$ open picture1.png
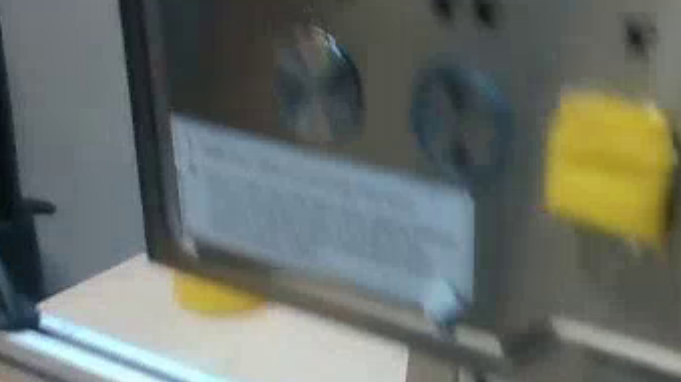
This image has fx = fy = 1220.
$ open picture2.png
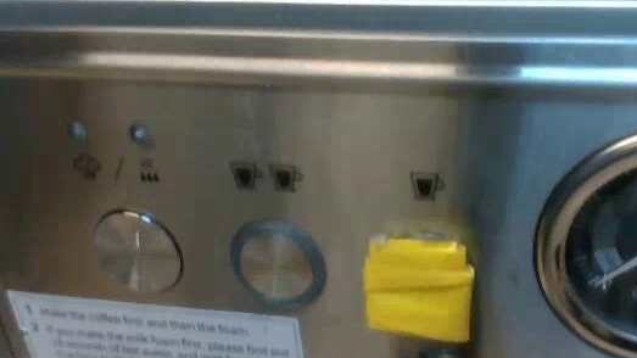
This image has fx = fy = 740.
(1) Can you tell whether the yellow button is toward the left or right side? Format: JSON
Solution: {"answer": "right"}
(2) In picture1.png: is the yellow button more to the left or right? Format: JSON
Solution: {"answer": "right"}
